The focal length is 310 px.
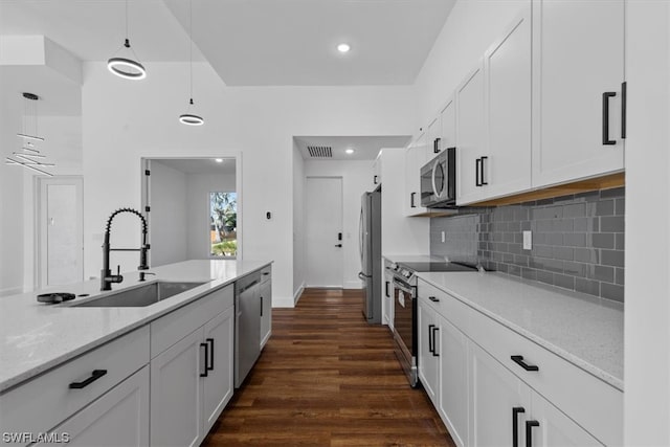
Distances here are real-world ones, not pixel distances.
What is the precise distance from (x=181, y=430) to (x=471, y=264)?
2.41 metres

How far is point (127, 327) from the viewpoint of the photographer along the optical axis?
102 centimetres

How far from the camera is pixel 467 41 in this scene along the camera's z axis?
2779 mm

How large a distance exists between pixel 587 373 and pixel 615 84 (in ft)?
2.72

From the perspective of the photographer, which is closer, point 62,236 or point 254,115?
point 254,115

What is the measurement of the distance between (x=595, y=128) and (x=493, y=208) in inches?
57.4

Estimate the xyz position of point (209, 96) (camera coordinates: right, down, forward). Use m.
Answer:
(-1.88, -1.91, 4.70)

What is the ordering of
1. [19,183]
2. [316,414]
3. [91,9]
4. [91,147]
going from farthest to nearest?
[19,183] → [91,147] → [91,9] → [316,414]

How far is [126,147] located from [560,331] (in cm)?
554

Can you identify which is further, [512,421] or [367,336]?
[367,336]

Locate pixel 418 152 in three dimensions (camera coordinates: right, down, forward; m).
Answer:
(0.91, -0.78, 3.41)

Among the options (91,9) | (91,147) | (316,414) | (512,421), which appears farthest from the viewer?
(91,147)

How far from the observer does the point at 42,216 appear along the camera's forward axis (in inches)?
227

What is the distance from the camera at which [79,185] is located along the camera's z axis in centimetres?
590

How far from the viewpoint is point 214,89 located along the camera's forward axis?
470cm

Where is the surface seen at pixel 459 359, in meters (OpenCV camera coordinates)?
(0.62, 0.68, 1.55)

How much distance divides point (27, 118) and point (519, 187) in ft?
24.1

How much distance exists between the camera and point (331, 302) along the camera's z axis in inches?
202

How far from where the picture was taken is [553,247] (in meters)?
1.67

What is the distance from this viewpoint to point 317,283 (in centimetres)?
639

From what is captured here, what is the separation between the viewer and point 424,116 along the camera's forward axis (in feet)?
13.6

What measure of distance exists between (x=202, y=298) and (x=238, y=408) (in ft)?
3.12

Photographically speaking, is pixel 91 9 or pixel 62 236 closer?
pixel 91 9
